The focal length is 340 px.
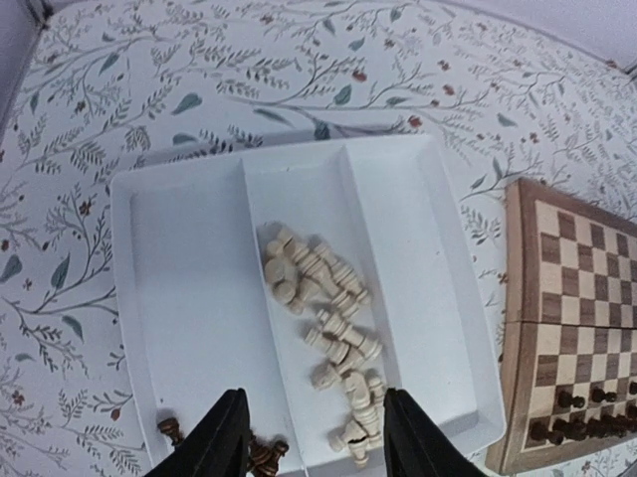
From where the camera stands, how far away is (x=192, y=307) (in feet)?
0.780

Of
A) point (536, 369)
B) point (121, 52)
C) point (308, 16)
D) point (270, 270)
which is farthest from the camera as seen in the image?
point (308, 16)

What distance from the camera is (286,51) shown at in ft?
1.041

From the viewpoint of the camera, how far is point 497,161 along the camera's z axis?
0.324 metres

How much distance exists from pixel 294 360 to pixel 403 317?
0.093m

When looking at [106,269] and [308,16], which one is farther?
[308,16]

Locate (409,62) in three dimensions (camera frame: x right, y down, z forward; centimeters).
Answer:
(10.6, -19.5, 34.1)

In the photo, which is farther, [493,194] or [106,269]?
[493,194]

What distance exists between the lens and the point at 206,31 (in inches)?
12.26

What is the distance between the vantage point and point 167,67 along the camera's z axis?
0.292m

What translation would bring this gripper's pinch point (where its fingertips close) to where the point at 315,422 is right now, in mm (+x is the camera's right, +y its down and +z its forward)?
(-1, 90, 134)

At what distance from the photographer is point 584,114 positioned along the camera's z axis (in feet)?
1.276

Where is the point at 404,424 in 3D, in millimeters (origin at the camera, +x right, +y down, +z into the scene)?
(22, 47, 73)

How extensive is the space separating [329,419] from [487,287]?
18.1 cm

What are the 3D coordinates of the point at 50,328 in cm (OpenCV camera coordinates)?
(-21.9, 7.8, 21.4)

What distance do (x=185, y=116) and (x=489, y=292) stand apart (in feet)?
1.052

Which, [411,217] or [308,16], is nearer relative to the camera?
[411,217]

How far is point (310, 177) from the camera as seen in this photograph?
0.279 metres

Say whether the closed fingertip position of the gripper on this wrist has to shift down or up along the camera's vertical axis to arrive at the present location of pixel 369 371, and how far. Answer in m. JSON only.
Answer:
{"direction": "down", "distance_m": 0.052}

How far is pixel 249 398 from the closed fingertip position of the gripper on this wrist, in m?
0.158

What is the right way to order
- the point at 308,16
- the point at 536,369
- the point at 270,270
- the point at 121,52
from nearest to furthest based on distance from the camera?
1. the point at 270,270
2. the point at 536,369
3. the point at 121,52
4. the point at 308,16

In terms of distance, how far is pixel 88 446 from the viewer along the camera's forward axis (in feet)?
0.635

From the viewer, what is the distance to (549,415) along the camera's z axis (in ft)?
0.766

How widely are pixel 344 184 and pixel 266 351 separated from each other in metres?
0.145

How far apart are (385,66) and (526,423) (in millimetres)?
382

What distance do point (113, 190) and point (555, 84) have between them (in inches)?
22.63

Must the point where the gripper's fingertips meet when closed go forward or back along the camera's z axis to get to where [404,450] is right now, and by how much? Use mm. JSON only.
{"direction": "back", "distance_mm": 22}
